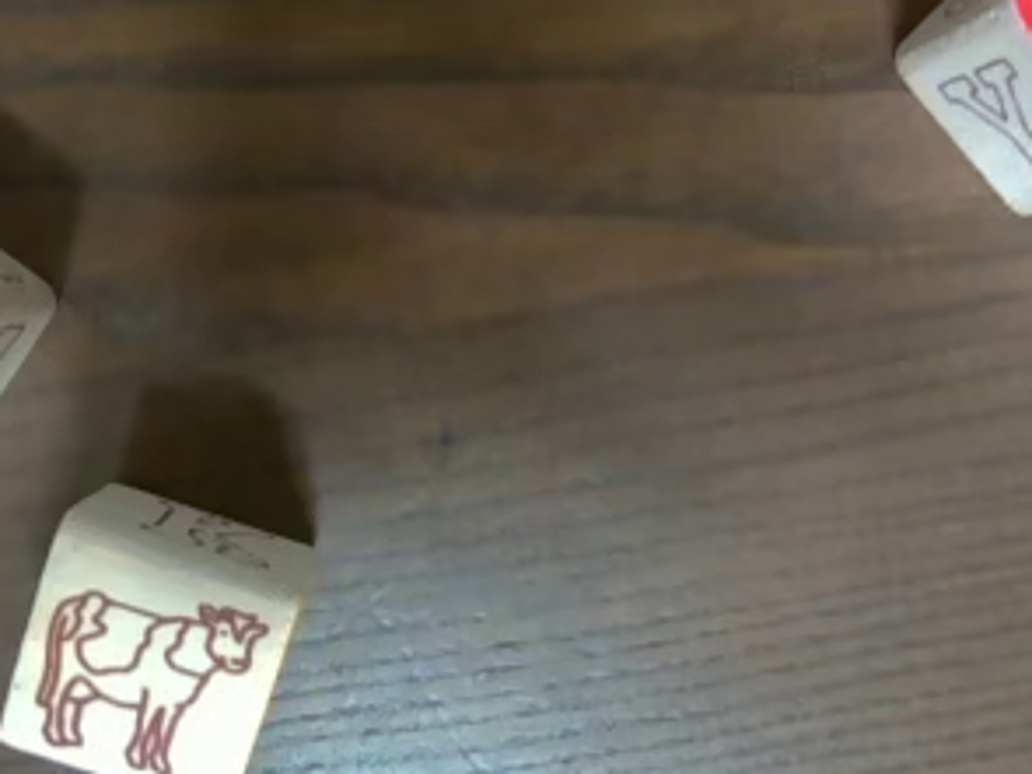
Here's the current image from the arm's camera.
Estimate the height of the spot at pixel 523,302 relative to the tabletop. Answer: Measured up from the tabletop, the spot at pixel 523,302 is at 0 mm.
